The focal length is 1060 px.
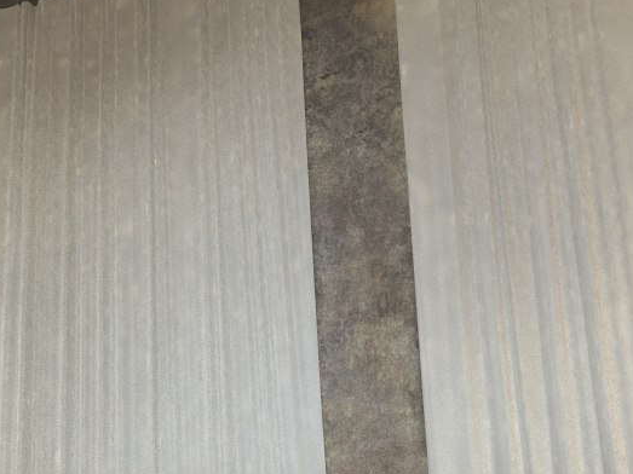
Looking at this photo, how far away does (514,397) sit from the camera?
9267mm

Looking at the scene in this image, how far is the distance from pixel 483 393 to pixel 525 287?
1022 millimetres

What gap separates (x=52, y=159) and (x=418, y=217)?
3905mm

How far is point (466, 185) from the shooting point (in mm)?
10203

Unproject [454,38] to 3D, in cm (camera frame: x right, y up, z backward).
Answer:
(130, 188, -1082)

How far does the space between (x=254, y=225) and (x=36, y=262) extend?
233cm

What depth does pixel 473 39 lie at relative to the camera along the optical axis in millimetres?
10674

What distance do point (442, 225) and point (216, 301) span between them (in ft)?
7.27

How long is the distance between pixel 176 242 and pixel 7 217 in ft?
6.32

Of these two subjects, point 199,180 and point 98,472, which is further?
point 199,180

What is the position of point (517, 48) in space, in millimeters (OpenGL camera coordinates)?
(1853, 1724, -10576)

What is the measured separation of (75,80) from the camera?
37.9ft

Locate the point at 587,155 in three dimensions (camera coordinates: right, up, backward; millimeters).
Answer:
(2404, 699, -10045)

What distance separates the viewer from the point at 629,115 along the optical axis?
10.1 meters

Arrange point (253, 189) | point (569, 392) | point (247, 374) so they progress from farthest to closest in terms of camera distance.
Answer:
1. point (253, 189)
2. point (247, 374)
3. point (569, 392)

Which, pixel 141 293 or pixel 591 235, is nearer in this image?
pixel 591 235

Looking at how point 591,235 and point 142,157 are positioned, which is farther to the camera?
point 142,157

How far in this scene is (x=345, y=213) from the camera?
34.2 ft

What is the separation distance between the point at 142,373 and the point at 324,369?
1757 millimetres

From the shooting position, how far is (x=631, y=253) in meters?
9.54

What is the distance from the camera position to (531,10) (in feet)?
35.3

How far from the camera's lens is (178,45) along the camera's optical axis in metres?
11.4

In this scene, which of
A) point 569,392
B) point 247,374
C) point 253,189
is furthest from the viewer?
point 253,189
